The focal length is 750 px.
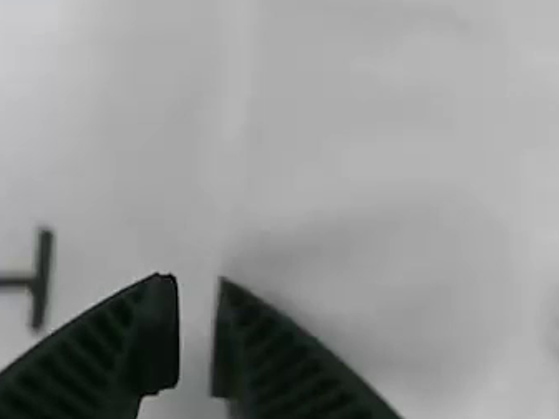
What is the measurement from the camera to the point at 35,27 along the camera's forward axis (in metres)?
0.13

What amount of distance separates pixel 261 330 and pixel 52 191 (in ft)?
0.16

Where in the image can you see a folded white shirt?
(234, 78)

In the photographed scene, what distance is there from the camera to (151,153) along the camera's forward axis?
0.14 meters

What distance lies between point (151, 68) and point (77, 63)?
1.3 cm

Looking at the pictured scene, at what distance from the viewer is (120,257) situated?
140 millimetres

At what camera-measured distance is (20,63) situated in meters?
0.13

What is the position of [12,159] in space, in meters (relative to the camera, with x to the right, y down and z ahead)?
(-0.048, -0.009, 0.132)

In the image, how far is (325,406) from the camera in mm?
101

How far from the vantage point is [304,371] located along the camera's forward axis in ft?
0.35

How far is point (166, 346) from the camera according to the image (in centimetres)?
12.2

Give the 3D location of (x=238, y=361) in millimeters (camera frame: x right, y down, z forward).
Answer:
(-6, 22, 111)

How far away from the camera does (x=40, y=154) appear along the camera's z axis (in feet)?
0.44
